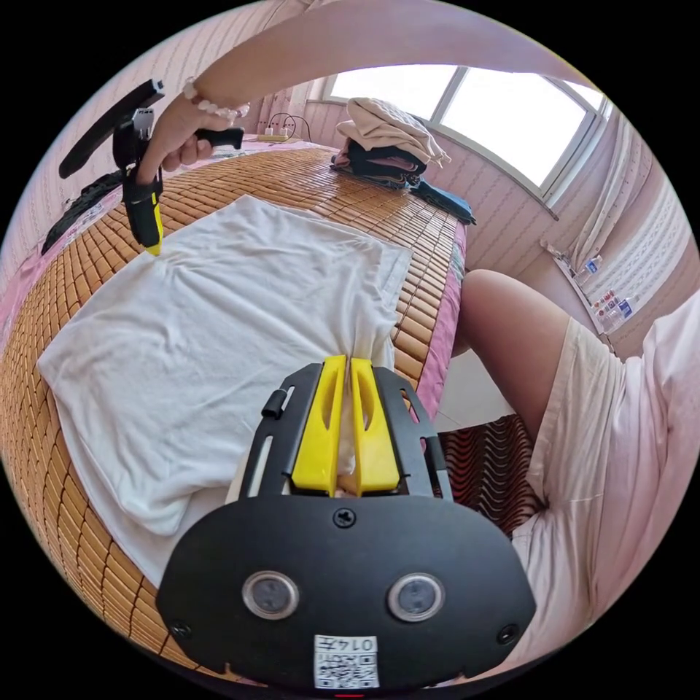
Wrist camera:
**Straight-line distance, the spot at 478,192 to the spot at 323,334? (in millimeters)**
2069 mm

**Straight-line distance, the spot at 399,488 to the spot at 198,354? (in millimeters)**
206 mm

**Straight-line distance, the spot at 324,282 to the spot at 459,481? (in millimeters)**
435 mm

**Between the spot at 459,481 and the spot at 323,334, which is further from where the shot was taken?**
the spot at 459,481

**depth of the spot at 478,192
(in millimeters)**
1232 mm

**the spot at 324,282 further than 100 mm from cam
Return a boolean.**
true

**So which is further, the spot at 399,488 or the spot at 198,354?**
the spot at 198,354

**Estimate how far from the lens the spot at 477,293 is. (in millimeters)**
402 mm

